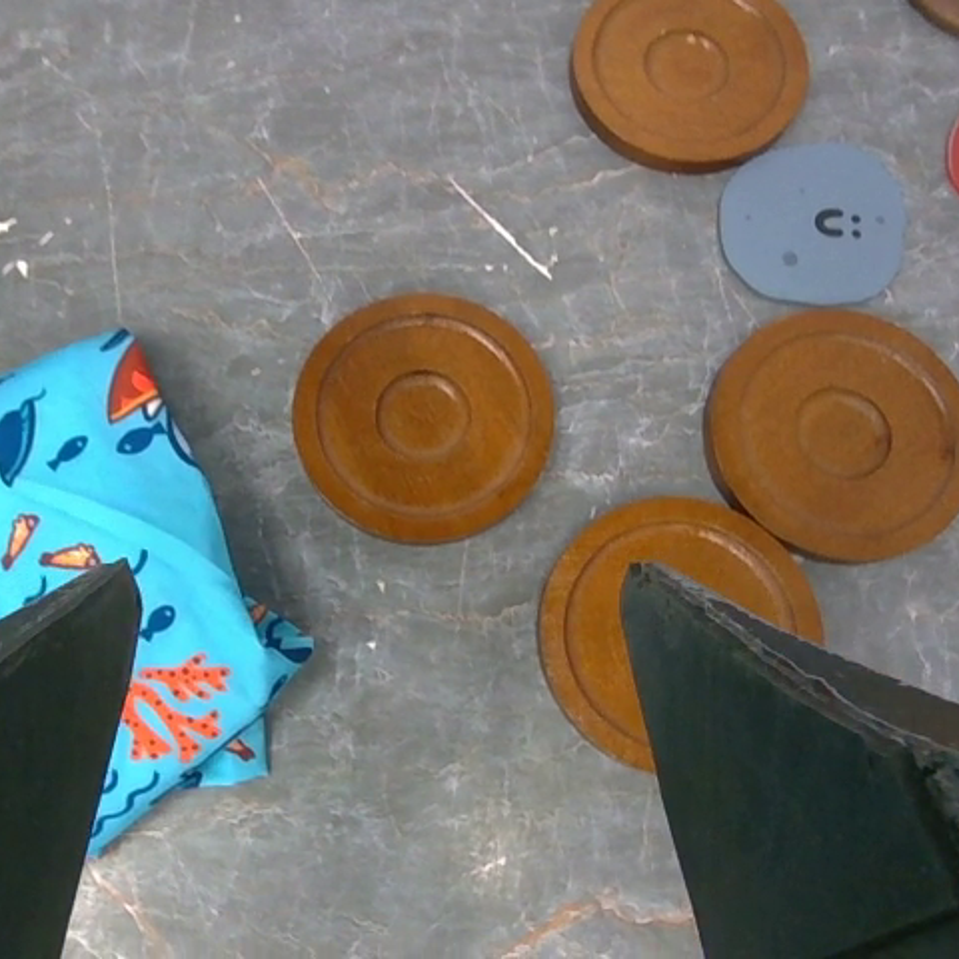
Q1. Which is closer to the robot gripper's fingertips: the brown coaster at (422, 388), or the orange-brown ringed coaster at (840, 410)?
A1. the brown coaster

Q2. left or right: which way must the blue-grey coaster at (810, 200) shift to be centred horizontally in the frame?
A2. left

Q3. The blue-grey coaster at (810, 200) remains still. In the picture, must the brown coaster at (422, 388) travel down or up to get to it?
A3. up

